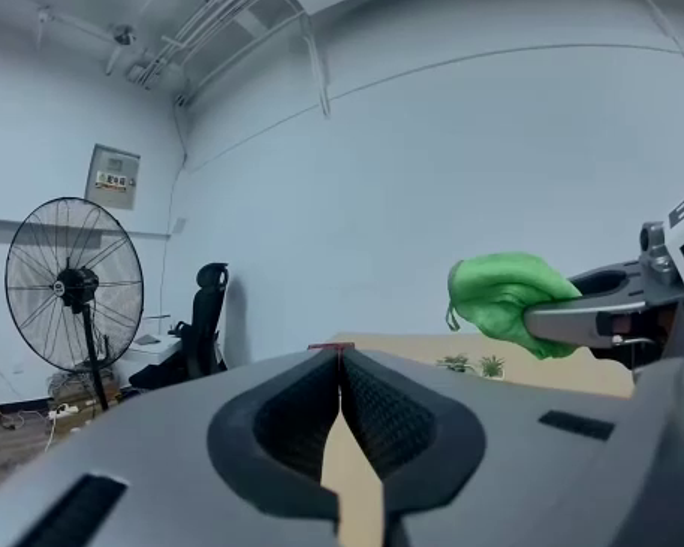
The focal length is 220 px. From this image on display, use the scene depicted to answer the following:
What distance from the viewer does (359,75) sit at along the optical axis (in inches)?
41.82

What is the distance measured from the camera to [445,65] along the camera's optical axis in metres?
0.85

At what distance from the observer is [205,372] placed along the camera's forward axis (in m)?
1.26

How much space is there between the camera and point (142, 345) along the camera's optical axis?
98.9cm

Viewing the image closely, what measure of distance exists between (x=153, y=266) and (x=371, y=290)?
1984 millimetres

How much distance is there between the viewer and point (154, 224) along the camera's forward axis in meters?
1.74

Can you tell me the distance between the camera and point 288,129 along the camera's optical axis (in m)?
1.30

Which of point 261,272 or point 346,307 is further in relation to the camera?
point 261,272

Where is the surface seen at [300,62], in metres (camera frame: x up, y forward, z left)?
(1.556, 1.226, 0.313)

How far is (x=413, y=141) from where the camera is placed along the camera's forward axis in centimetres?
99.2

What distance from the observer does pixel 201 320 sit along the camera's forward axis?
1201 millimetres

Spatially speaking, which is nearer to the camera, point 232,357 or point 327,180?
point 327,180

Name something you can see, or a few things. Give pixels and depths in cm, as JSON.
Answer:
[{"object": "cloth", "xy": [509, 298], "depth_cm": 17.9}]

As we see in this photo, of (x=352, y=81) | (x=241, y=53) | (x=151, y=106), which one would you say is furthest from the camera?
(x=151, y=106)

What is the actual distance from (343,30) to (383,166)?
118.2 cm

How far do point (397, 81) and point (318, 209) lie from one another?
0.89m

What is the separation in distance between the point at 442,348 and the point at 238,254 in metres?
1.41

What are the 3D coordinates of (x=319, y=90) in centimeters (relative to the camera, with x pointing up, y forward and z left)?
(114.5, 113.8, 14.1)
